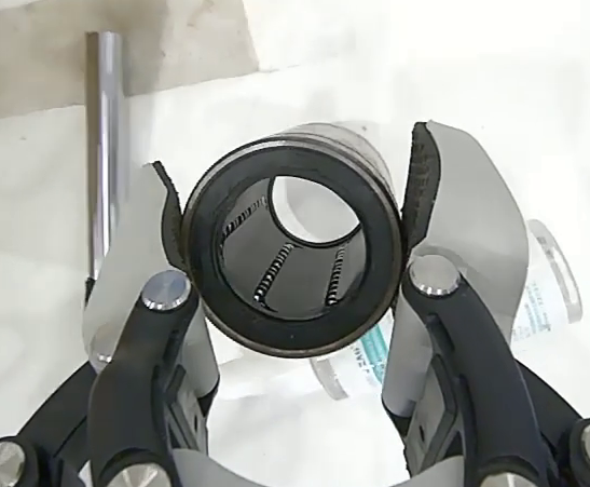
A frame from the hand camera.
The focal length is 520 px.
Q: Could you tell me how far apart the spot at <580, 51> and the spot at <577, 406> really are (millimetres)? Spell it out.
A: One hundred forty-six millimetres
Q: Can you estimate how far the spot at <373, 194> is from the spot at <492, 486> (millimetres)? Spell it out.
A: Fifty-six millimetres
Q: Tell me how far into the scene the spot at <70, 83> sits, measured from the camera. In millimetres, please. Spell it out.
A: Two hundred twenty-two millimetres
Q: which is nearer, the spot at <436, 69> or the spot at <373, 194>
A: The spot at <373, 194>
Q: How far is the spot at <263, 166> from where the picture was taken (millimetres)? Spell it out.
A: One hundred eight millimetres
Q: Compute the depth of the spot at <492, 486> in camera coordinates. In millimetres, please. Spell it out.
A: Sixty-two millimetres
